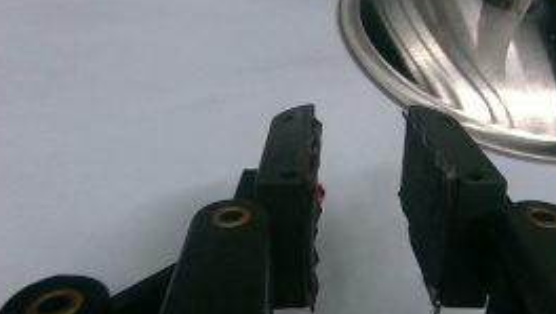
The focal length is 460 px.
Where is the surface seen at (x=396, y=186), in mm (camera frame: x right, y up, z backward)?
(39, -9, -145)

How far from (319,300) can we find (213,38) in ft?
0.363

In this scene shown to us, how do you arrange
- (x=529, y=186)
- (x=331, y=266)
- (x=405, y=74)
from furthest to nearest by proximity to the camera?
(x=405, y=74), (x=529, y=186), (x=331, y=266)

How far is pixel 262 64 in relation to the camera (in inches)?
6.94

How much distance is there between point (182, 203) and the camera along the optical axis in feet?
0.448

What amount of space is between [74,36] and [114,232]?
8.8 cm

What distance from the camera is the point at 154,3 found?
0.195 metres

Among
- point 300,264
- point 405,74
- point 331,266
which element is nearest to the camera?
point 300,264

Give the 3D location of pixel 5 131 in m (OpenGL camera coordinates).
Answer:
(-0.083, 0.008, -0.147)

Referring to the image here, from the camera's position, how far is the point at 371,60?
177mm

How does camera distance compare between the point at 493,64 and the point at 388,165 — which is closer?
the point at 388,165

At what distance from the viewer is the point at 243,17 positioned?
0.193 metres

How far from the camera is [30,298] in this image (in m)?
0.062

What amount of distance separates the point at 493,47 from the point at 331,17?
0.070 metres

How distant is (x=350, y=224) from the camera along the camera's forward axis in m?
0.136

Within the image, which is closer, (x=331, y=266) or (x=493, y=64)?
(x=331, y=266)

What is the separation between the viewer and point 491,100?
166 mm

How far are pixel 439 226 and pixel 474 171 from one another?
1.2cm

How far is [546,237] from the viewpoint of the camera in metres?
0.063

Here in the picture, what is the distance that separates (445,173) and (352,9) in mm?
138

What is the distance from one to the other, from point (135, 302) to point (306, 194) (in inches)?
1.18

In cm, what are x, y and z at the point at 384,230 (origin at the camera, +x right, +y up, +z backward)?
(3.2, -2.2, -13.5)

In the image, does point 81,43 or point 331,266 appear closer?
point 331,266
